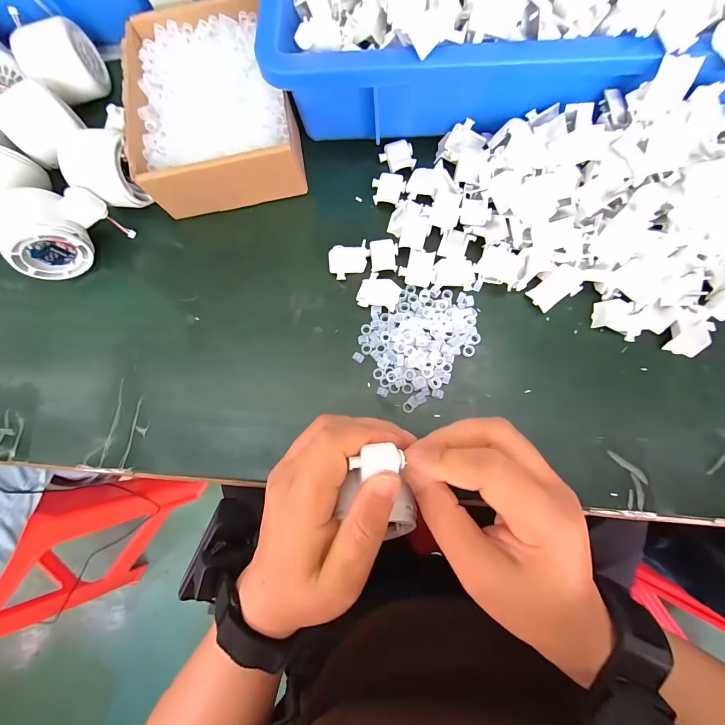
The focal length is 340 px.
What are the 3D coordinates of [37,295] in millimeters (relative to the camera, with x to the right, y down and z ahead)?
(-297, -61, 309)

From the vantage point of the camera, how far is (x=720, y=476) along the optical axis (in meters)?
0.238

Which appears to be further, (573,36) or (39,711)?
(39,711)

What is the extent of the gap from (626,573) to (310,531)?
1.345 feet

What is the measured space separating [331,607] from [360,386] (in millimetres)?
145

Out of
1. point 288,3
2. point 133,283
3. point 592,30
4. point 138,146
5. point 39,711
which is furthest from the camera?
point 39,711

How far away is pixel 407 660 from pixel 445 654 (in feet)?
0.112

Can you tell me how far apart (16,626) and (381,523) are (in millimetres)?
889

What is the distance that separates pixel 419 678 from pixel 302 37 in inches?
20.19

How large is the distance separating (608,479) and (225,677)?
0.990 feet

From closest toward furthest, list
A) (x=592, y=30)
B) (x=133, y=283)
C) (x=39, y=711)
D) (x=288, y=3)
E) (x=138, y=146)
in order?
(x=592, y=30) → (x=288, y=3) → (x=138, y=146) → (x=133, y=283) → (x=39, y=711)

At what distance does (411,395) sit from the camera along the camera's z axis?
26.0cm

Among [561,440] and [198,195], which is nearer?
[561,440]

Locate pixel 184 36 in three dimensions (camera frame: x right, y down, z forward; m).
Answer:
(-0.158, -0.290, 0.300)

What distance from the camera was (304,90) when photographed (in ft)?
0.856

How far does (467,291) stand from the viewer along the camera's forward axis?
0.273 metres

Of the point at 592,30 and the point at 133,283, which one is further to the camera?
the point at 133,283

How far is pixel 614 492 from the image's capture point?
0.782ft

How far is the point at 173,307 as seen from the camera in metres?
0.298

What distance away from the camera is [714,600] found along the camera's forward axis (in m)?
0.490

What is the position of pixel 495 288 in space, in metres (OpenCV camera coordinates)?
(0.109, -0.060, 0.275)

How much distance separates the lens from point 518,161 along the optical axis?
0.258m

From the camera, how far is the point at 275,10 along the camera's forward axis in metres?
0.243
